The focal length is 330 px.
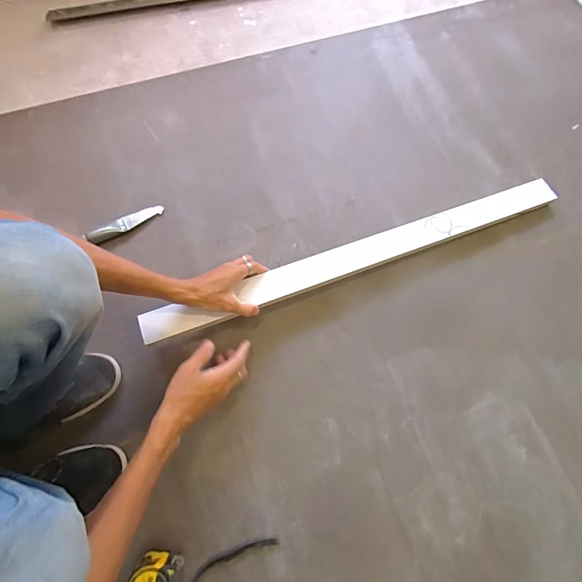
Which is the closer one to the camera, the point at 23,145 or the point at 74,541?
the point at 74,541

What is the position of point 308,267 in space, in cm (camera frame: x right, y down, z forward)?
(3.1, -4.1, 57.3)

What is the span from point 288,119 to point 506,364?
650 mm

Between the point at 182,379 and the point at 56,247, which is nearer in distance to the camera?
the point at 56,247

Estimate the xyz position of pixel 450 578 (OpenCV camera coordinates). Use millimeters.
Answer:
(234, 420, 483)

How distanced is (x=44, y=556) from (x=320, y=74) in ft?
2.97

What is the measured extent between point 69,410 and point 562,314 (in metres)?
0.87

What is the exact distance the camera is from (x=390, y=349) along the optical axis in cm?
57.9

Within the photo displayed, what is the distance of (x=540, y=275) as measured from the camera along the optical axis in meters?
0.64

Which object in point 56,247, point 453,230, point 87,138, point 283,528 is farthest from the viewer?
point 87,138

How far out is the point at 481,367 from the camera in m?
0.58

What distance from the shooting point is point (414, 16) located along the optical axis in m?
0.88

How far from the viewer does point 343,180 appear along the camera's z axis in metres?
0.69

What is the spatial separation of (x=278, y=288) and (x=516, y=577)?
0.56 meters

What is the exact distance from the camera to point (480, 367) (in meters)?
0.58

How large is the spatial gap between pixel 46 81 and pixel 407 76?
838 millimetres

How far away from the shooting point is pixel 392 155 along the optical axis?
2.324 ft

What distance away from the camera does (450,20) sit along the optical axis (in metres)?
0.86

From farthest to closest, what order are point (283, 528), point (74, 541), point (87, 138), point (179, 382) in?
1. point (87, 138)
2. point (283, 528)
3. point (179, 382)
4. point (74, 541)

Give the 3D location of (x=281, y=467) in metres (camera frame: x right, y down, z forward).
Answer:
(-0.016, 0.277, 0.520)

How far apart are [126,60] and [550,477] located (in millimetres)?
1177

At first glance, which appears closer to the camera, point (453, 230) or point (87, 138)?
point (453, 230)

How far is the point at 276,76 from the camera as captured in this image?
76.2 centimetres
